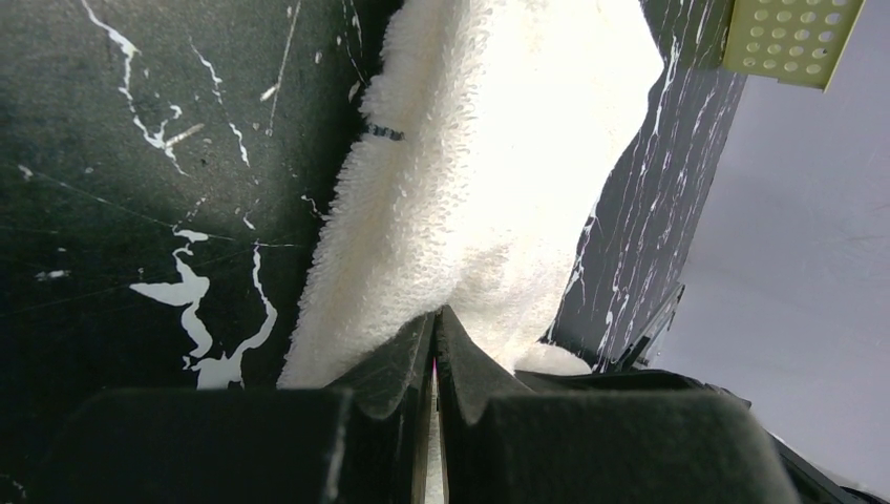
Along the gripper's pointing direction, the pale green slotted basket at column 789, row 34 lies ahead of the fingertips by 29 cm.
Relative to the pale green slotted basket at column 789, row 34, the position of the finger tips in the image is lower.
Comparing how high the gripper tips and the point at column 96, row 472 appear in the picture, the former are higher.
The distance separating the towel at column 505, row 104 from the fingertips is 7 cm.
